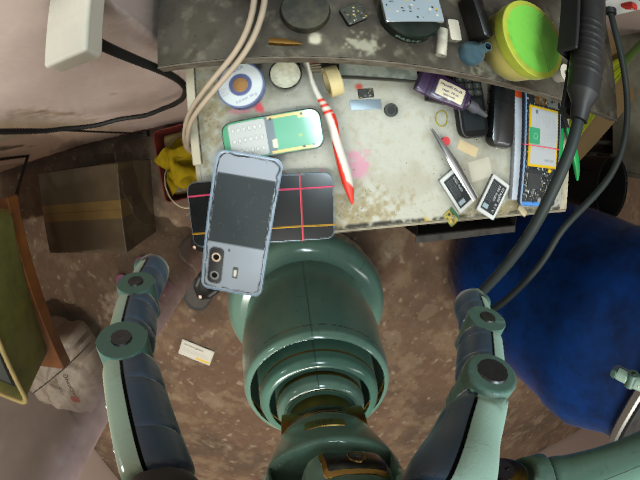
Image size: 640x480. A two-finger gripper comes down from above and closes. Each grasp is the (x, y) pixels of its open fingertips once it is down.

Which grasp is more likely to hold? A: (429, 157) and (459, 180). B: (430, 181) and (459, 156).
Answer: B

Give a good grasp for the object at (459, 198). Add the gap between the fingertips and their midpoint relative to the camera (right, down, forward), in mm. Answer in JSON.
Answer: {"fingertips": [[431, 194], [466, 157]], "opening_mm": 66, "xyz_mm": [157, -78, 359]}

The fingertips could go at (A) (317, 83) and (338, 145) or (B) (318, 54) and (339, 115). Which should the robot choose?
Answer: B

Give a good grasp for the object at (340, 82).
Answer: [[315, 89], [346, 79]]

